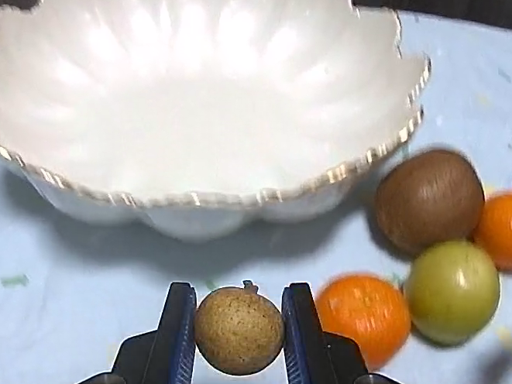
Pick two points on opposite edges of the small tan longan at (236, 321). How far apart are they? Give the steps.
Real size ≈ 2.3 cm
Edge pixels: (227, 286), (250, 374)
Apparent size = sqrt((250 - 227)^2 + (374 - 286)^2) = 91 px
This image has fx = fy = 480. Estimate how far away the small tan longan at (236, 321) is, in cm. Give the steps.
Depth = focal length * real size / apparent size = 480 * 2.3 / 91 = 12.1 cm
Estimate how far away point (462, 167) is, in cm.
23.7
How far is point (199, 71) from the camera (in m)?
0.366
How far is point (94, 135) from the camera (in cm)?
30.1
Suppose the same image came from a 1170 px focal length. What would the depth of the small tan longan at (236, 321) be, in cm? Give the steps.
Depth = focal length * real size / apparent size = 1170 * 2.3 / 91 = 29.6 cm
